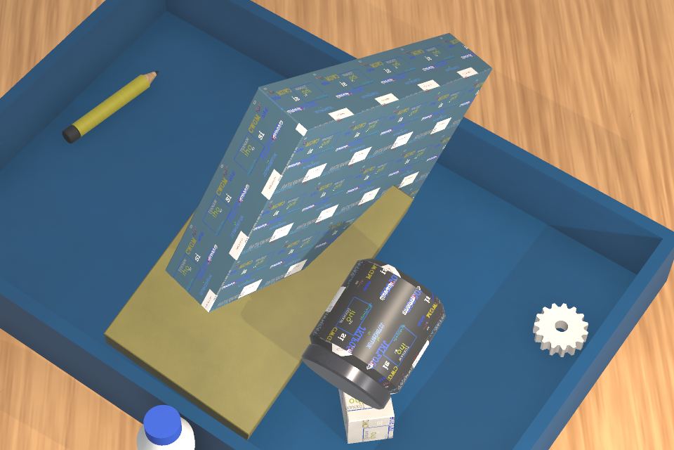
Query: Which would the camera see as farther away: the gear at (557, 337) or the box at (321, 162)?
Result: The gear.
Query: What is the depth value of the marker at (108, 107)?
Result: 1.56 metres.
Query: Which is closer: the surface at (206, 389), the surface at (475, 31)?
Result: The surface at (206, 389).
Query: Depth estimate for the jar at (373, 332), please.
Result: 1.27 metres.
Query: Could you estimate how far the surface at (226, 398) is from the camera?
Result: 1.33 metres.
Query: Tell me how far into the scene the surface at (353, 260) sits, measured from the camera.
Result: 1.36 metres.
